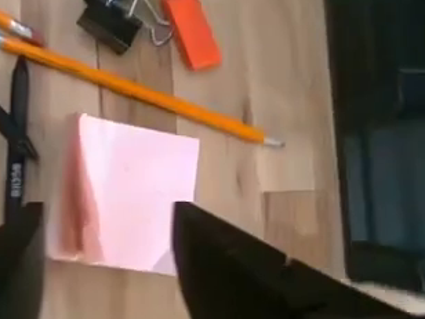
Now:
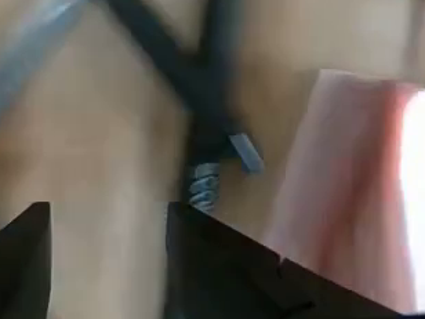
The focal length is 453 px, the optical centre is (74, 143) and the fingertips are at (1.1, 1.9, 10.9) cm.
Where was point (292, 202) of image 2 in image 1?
[59, 180]
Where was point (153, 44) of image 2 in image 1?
out of view
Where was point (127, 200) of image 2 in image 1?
out of view
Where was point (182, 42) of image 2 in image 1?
[2, 110]
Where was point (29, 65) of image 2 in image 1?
out of view
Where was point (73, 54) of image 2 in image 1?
out of view
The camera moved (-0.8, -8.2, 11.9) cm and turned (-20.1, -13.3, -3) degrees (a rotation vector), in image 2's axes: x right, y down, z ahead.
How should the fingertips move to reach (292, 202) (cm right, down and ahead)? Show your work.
Same point in image 1: (59, 180)
Lens distortion: small
With the camera's turn undone = (59, 180) rotated by (20.1, 13.3, 3) degrees = (170, 18)
Shift in y = 18 − 202 = -184 px
Pixels from centre = 18 − 143 = -125 px
Depth = (focal length × move down − pixels from centre × move ahead) ÷ shift = (453 × (-8.2) − (-125) × 11.9) ÷ (-184) = (-3714.6 − (-1487.5)) ÷ (-184) = -2227.1 ÷ (-184) = 12.1 cm
Right of the camera = (x − centre x) × depth ÷ focal length = (292 − 74) × 12.1 ÷ 453 = 5.8 cm
Down from the camera = (y − centre y) × depth ÷ focal length = (202 − 143) × 12.1 ÷ 453 = 1.6 cm
Offset = (right, down, depth) − fingertips = (5.8, 1.6, 12.1) − (1.1, 1.9, 10.9) = (4.7, -0.3, 1.2) cm
Is that point where the fingertips would close? maybe
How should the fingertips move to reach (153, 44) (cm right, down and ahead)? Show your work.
Same point in image 1: out of view, so can't triangulate
Depth by eye ≈ 12.3 cm
Right of the camera = (x − centre x) × depth ÷ focal length = (153 − 74) × 12.3 ÷ 453 = 2.1 cm
Down from the camera = (y − centre y) × depth ÷ focal length = (44 − 143) × 12.3 ÷ 453 = -2.7 cm
Offset = (right, down, depth) − fingertips = (2.1, -2.7, 12.3) − (1.1, 1.9, 10.9) = (1.0, -4.6, 1.4) cm
Is that point where the fingertips would close? no
